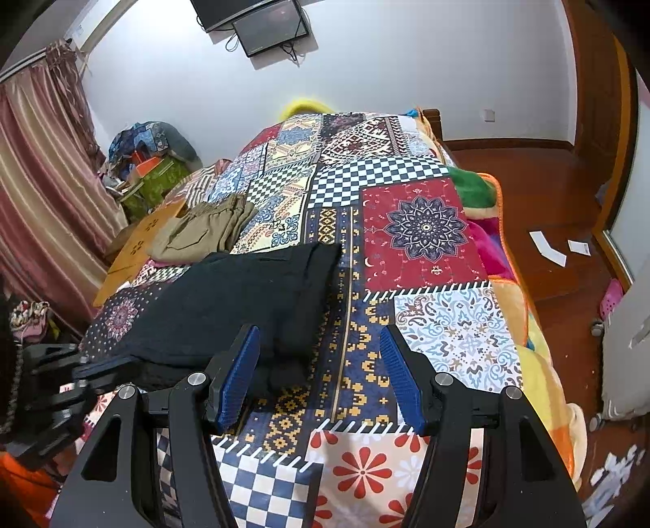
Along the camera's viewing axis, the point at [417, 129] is 53.1 centimetres out.
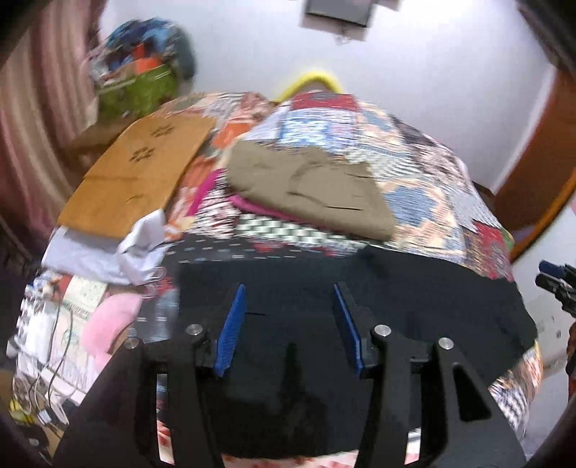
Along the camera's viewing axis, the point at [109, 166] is 45.1 centimetres out.
